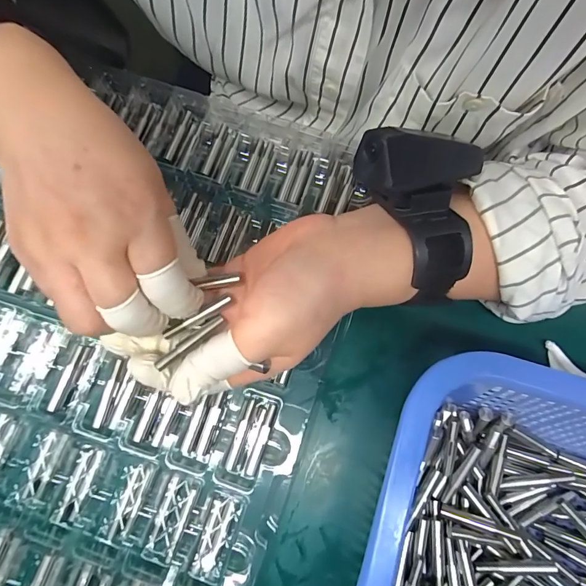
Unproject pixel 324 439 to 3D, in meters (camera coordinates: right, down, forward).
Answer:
(0.021, 0.097, 0.258)

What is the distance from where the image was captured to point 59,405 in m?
0.258

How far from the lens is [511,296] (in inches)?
8.46

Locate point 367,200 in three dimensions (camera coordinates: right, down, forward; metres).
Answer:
(0.052, -0.064, 0.271)

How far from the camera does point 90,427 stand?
0.251 metres

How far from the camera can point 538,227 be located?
208mm

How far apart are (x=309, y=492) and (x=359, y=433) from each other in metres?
0.048

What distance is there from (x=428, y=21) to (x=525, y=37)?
0.052 meters

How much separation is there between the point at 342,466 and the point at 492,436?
9.3cm

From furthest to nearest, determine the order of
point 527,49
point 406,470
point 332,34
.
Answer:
point 332,34 > point 527,49 > point 406,470

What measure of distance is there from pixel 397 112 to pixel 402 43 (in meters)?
0.039

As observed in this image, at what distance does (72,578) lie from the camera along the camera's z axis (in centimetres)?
24.0

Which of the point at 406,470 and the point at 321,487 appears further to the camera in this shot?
the point at 321,487

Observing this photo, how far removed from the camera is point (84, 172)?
0.177m

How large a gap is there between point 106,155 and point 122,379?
14.5cm

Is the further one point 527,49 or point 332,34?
point 332,34

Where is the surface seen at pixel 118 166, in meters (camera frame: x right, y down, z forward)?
(-0.078, -0.056, 0.181)

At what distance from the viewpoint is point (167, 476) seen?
0.250 m

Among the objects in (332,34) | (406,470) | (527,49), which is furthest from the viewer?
(332,34)

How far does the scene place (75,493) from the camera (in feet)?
0.822

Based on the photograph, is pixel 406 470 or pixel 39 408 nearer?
pixel 406 470

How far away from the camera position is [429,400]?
0.182 metres

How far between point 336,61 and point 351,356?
20.0 cm
